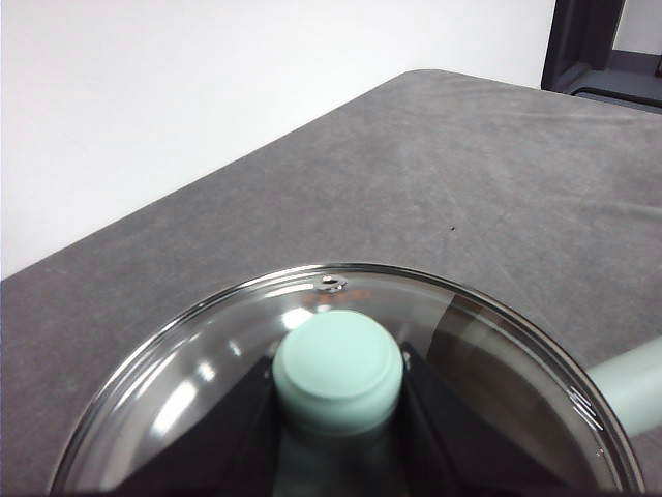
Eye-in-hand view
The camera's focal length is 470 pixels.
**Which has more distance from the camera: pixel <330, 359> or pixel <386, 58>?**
pixel <386, 58>

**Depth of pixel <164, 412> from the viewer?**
about 0.158 m

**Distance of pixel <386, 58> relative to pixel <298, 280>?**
about 0.636 m

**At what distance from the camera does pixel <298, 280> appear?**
about 0.192 m

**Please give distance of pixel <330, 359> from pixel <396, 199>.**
about 0.405 m

